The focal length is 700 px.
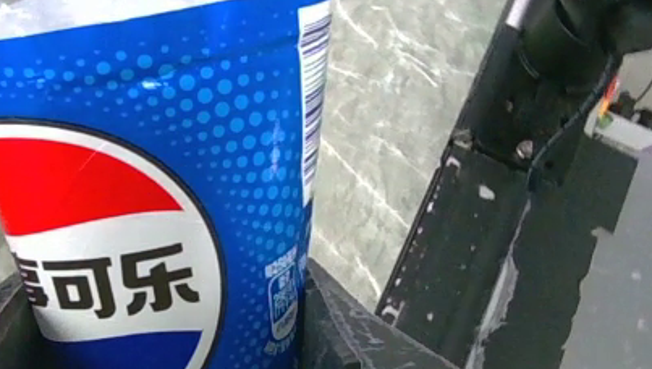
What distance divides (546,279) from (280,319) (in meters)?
0.406

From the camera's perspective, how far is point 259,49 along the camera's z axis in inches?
3.81

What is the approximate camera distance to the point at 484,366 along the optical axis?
461mm

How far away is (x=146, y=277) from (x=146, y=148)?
0.066ft

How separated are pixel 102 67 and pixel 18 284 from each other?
0.047 metres

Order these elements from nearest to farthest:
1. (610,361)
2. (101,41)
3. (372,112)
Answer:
(101,41), (610,361), (372,112)

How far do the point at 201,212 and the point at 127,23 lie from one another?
29 mm

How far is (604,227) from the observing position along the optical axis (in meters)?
0.517

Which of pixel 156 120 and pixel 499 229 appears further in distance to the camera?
pixel 499 229

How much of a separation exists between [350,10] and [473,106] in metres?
0.121

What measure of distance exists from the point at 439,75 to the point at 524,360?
215 millimetres

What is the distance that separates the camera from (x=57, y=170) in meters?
0.091

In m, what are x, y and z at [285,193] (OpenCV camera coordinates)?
(-0.007, 0.001, 0.109)

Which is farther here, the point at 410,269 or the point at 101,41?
the point at 410,269

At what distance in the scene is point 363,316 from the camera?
10.8 centimetres

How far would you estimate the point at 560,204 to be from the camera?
518 mm

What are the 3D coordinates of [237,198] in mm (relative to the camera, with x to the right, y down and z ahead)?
(-13, 2, 102)

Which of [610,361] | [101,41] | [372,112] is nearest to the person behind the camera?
[101,41]

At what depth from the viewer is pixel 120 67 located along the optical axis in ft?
0.287

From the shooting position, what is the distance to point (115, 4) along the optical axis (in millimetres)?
87

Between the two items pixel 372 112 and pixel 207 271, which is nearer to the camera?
pixel 207 271

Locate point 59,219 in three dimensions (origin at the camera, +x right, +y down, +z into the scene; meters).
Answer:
(-0.038, 0.005, 0.095)

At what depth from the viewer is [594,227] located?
51.6cm
